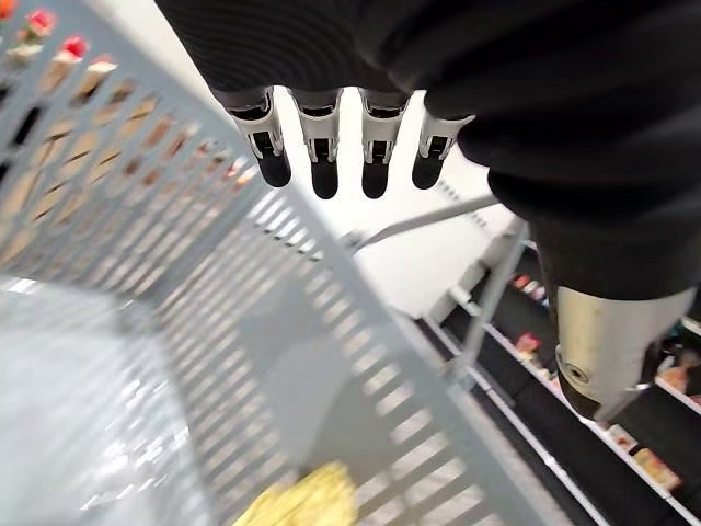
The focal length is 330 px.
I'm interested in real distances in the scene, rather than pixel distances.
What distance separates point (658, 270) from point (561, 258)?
2.2 cm

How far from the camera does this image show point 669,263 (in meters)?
0.085

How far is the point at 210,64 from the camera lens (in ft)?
0.249

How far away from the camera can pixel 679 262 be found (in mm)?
84

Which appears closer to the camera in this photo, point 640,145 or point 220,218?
point 640,145

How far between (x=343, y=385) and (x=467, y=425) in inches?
3.16

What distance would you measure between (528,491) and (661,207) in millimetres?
157

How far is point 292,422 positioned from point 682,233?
0.228 m

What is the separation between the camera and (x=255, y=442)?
242 millimetres

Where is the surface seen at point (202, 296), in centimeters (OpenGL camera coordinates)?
(-14.7, -2.2, -31.0)

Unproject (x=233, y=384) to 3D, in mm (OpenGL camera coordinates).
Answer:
(-101, -89, -266)

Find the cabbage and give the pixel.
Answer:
[312, 500]

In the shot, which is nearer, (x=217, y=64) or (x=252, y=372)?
(x=217, y=64)

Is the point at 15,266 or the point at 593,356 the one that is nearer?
the point at 593,356

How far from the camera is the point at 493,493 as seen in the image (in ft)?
0.555

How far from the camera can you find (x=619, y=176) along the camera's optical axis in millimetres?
66

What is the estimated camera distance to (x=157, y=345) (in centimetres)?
31.3

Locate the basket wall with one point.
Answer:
[153, 208]

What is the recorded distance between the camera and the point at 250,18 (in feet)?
0.203
